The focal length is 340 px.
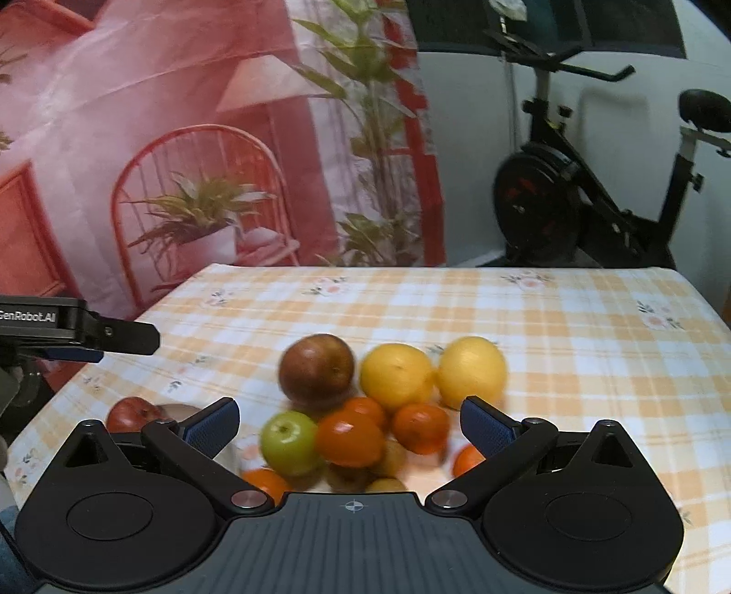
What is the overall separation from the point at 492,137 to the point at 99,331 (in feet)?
5.341

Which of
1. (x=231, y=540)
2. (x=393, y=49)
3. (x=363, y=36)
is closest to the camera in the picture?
(x=231, y=540)

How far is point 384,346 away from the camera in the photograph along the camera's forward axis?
10.29 inches

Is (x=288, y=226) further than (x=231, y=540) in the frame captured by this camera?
Yes

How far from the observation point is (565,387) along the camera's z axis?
0.242 metres

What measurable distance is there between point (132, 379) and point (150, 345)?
27.1 centimetres

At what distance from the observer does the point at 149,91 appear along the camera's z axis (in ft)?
1.627

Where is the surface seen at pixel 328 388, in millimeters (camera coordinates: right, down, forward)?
(-17, 53, 263)

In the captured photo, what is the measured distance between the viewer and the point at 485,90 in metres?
1.188

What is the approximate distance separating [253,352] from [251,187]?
0.491 meters

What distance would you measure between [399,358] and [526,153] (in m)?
1.226

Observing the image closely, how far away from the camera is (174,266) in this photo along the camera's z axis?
0.690 m

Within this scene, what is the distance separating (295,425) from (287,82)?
762 mm

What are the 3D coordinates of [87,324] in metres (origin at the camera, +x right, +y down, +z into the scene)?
(-0.124, 0.002, 0.125)

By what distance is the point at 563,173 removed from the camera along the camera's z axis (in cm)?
92.4

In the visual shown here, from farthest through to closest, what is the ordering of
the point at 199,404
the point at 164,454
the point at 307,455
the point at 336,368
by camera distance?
the point at 199,404, the point at 336,368, the point at 307,455, the point at 164,454

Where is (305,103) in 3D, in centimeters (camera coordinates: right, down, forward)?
(-10.8, -51.7, 69.4)

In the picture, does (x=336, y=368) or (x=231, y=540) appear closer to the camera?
(x=231, y=540)

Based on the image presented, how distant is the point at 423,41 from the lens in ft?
3.690

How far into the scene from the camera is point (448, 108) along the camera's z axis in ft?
3.926

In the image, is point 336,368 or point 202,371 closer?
point 336,368

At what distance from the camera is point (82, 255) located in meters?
0.552

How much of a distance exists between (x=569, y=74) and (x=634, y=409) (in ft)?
4.736
